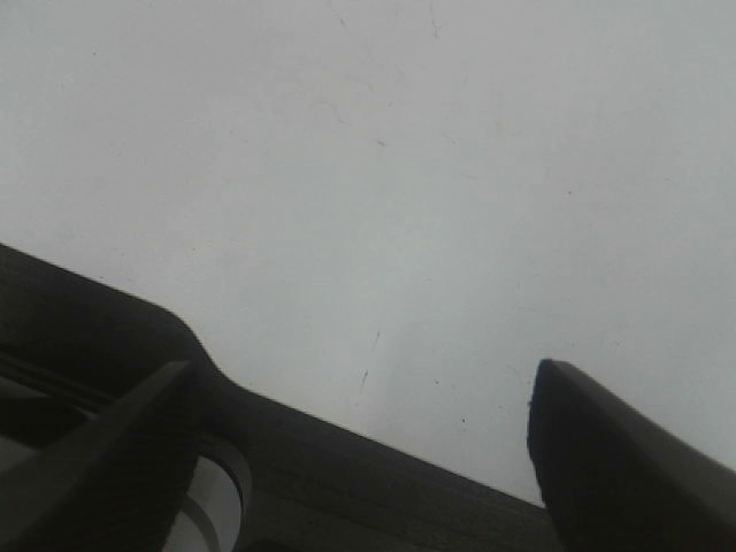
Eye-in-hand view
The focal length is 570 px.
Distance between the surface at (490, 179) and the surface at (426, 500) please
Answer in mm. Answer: Around 193 mm.
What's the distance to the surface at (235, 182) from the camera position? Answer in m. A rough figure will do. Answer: Approximately 0.34 m.
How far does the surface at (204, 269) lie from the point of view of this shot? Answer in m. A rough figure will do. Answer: It's roughly 0.33 m from the lens.
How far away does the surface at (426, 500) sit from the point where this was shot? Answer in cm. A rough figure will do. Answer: Around 33 cm.
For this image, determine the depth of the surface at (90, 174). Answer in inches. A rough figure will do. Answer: About 13 in.
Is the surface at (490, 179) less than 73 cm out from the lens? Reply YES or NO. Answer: YES
